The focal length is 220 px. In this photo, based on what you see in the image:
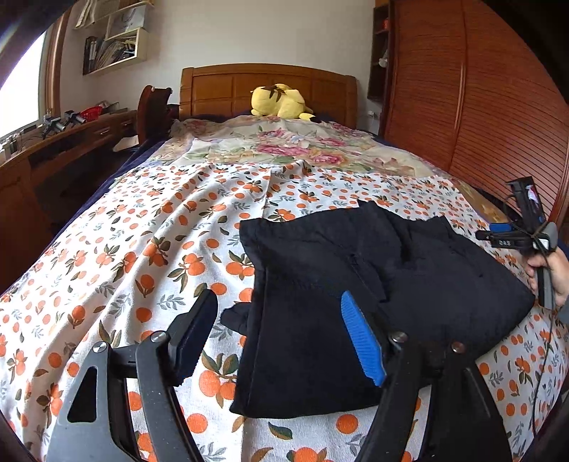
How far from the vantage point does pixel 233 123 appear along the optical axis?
1167 mm

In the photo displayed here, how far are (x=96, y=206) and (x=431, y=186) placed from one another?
0.994 m

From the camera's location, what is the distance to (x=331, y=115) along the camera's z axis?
1.518 metres

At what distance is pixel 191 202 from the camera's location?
37.4cm

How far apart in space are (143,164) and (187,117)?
36.76 inches

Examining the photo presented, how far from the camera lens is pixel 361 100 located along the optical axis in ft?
5.067

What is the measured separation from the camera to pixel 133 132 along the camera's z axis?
1.169 meters

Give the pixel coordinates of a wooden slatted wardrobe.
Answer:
(480, 107)

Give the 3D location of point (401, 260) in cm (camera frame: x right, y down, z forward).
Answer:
(17.0, 3.1, 27.0)

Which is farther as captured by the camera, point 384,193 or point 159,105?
point 159,105

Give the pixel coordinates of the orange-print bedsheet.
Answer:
(142, 249)

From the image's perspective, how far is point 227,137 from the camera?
0.979 meters

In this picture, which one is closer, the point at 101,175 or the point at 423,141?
the point at 101,175

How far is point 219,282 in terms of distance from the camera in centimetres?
25.2

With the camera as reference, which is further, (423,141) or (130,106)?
(130,106)

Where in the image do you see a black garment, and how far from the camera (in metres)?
(373,284), 0.232 metres

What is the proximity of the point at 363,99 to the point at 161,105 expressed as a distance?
159.9 centimetres

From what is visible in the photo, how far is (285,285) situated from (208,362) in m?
0.111

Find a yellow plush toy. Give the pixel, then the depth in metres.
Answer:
[279, 101], 1.239 metres

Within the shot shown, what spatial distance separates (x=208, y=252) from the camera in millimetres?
291

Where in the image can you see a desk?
(53,142)

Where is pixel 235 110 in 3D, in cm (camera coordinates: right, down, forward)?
(-31.2, -91.7, 135.7)

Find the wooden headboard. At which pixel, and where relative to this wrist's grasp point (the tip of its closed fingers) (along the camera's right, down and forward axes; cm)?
(243, 81), offset (-25.7, -117.2, 114.8)
